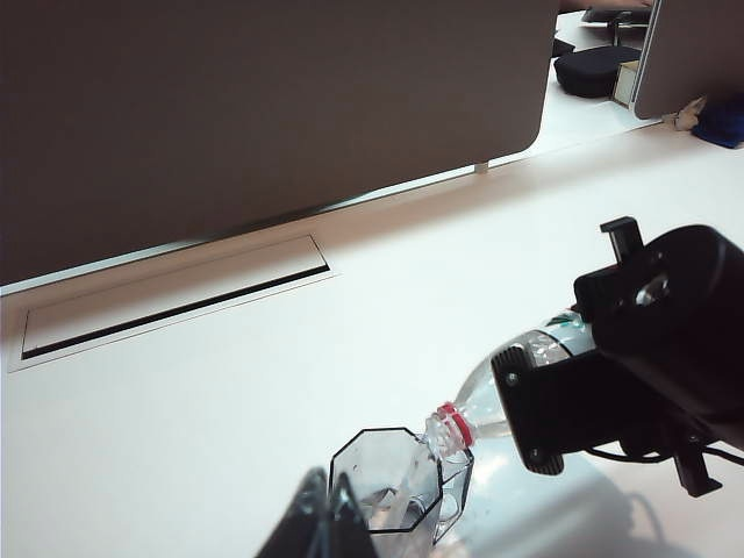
(1) Distance, please: fingertips to the bottle. A rough figure will do.
Solution: 27 cm
